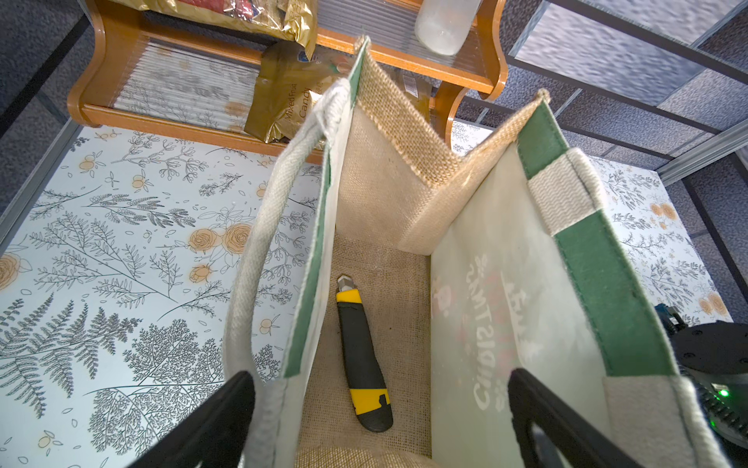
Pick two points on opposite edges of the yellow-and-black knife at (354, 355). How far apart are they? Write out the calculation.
True size: about 3.4 cm
Opposite edges: (343, 359), (374, 350)
Size in the image = sqrt((374 - 343)^2 + (359 - 350)^2) = 32 px
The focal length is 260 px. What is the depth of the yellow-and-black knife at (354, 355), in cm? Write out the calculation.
Depth = focal length * true size / size in the image = 260 * 3.4 / 32 = 27.6 cm
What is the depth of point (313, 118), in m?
0.116
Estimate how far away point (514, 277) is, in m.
0.184
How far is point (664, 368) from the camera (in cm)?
10.7
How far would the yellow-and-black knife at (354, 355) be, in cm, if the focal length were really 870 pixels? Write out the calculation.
Depth = focal length * true size / size in the image = 870 * 3.4 / 32 = 92.4 cm
